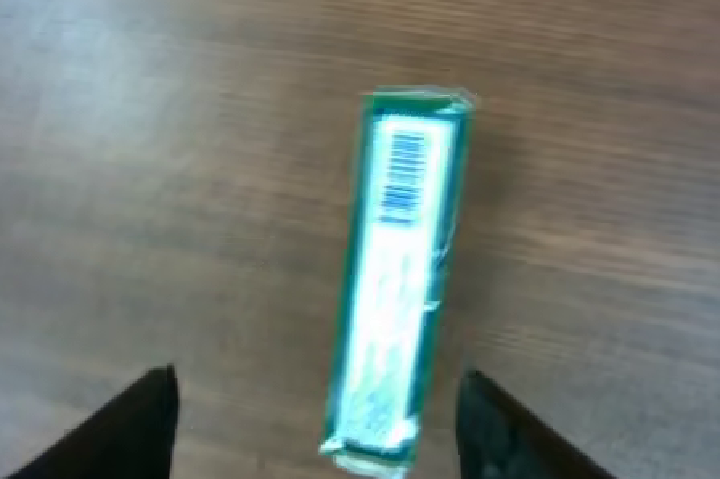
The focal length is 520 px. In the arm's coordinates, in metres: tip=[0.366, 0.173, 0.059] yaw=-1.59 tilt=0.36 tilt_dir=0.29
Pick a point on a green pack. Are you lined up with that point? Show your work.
Green pack: at (394, 293)
Going straight down, the gripper lands at: (343, 294)
Error right in the image ≈ 0.015 m
Error up in the image ≈ 0.012 m
Image right, in the arm's axes = (cos(yaw), sin(yaw)) = (cos(-1.59), sin(-1.59)) = (-0.019, -1.000)
Image up, in the arm's axes = (-sin(yaw), cos(yaw)) = (1.000, -0.019)
Move = error right × image right + error up × image up = 0.015 × (-0.019, -1.000) + 0.012 × (1.000, -0.019) = (0.012, -0.015) m
New position = tip + move = (0.366, 0.173) + (0.012, -0.015) = (0.378, 0.158) m
Distance to move = √(0.012² + (-0.015)²) = 0.019 m
Lined up (within 0.02 m)? 0.019 < 0.02, so yes
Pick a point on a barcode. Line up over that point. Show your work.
Barcode: at (405, 177)
Going straight down, the gripper lands at: (343, 294)
Error right in the image ≈ 0.016 m
Error up in the image ≈ 0.038 m
Image right, in the arm's axes = (cos(yaw), sin(yaw)) = (cos(-1.59), sin(-1.59)) = (-0.019, -1.000)
Image up, in the arm's axes = (-sin(yaw), cos(yaw)) = (1.000, -0.019)
Move = error right × image right + error up × image up = 0.016 × (-0.019, -1.000) + 0.038 × (1.000, -0.019) = (0.038, -0.017) m
New position = tip + move = (0.366, 0.173) + (0.038, -0.017) = (0.404, 0.156) m
Distance to move = √(0.038² + (-0.017)²) = 0.042 m
Lined up already (within 0.02 m)? 0.042 ≥ 0.02, so no
